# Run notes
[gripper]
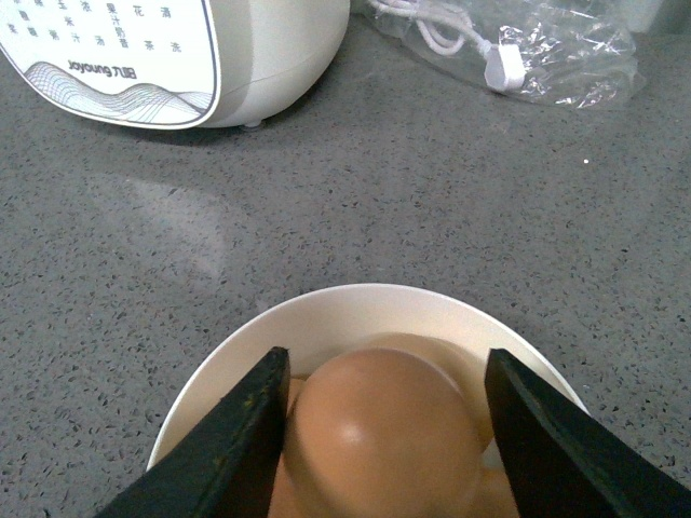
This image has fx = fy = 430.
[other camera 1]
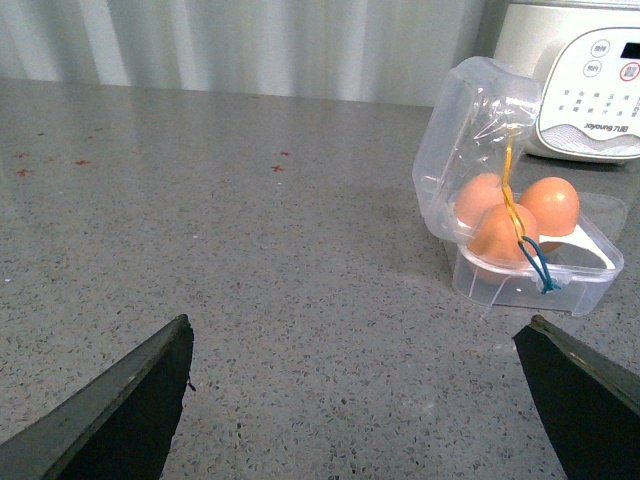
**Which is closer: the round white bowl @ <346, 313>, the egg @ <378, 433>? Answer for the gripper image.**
the egg

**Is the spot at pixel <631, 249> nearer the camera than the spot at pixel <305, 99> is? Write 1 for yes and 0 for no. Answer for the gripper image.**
1

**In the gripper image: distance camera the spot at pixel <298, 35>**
24.9 cm

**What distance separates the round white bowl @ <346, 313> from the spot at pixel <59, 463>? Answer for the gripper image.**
11.7 cm

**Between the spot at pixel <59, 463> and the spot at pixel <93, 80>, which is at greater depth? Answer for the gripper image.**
the spot at pixel <93, 80>

